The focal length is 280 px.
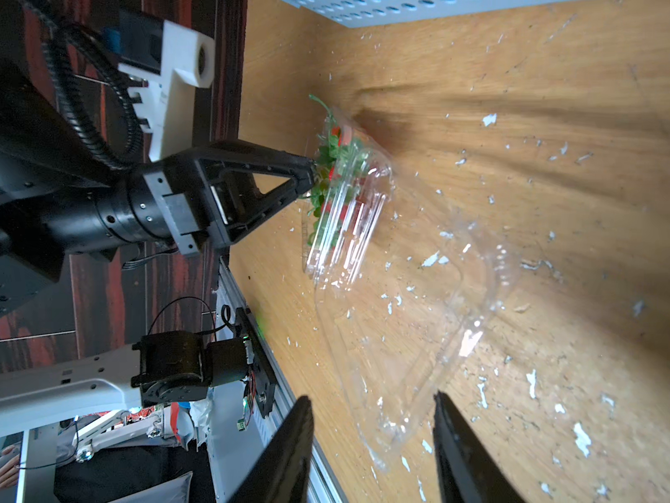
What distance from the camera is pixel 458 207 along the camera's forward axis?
155 mm

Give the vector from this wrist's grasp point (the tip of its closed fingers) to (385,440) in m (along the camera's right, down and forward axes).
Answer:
(0.030, 0.085, 0.118)

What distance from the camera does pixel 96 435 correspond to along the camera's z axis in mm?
1162

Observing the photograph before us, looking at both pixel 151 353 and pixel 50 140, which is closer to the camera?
pixel 50 140

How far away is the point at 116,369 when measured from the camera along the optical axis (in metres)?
0.37

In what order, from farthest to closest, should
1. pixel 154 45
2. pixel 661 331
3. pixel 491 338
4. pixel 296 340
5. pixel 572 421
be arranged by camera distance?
pixel 296 340 > pixel 154 45 > pixel 491 338 > pixel 572 421 > pixel 661 331

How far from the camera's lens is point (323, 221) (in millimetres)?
244

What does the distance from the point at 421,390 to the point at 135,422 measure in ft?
4.75

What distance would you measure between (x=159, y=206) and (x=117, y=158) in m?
0.04

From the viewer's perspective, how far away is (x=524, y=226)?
126 mm

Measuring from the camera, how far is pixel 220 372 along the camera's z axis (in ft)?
1.45

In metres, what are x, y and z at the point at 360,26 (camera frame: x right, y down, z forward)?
(0.021, -0.168, 0.224)

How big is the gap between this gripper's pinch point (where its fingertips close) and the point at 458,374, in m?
0.09

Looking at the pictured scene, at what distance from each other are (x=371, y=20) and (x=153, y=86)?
0.16 meters

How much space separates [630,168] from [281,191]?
19.9 centimetres

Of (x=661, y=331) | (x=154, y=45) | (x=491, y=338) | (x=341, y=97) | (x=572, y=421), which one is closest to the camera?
(x=661, y=331)

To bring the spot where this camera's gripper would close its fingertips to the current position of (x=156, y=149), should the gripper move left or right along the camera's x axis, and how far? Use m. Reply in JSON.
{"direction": "left", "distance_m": 0.131}

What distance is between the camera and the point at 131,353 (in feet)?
1.27

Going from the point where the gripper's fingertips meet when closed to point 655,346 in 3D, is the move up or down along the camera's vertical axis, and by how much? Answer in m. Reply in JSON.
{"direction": "up", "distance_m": 0.019}

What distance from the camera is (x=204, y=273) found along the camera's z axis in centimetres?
71.9

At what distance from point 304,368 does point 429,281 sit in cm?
21.7

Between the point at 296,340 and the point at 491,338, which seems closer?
the point at 491,338

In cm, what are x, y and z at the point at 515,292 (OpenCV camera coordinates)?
(8.8, 1.9, 13.0)

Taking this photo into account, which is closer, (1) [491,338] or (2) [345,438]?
(1) [491,338]

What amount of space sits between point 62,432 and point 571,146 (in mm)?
1427

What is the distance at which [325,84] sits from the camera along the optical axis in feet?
0.93

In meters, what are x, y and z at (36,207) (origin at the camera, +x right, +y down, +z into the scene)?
(-0.212, -0.029, 0.223)
